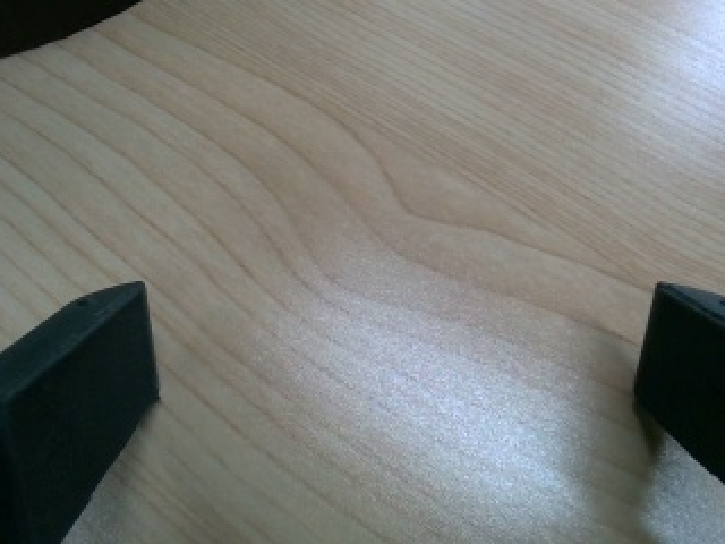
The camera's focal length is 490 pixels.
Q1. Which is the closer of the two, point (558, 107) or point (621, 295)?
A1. Point (621, 295).

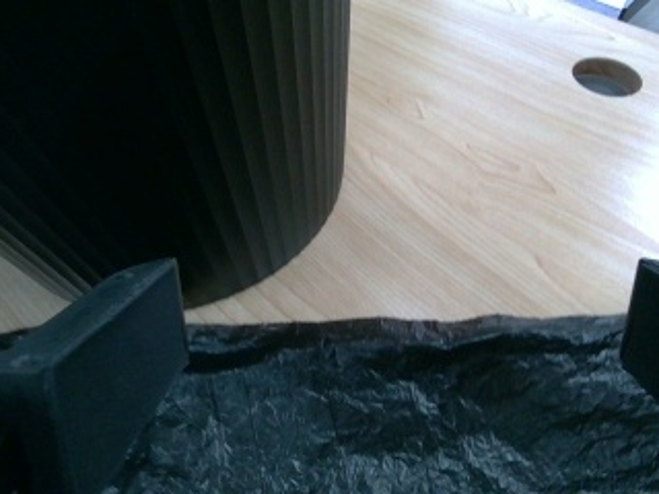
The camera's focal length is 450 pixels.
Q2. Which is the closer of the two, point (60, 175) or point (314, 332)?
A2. Point (60, 175).

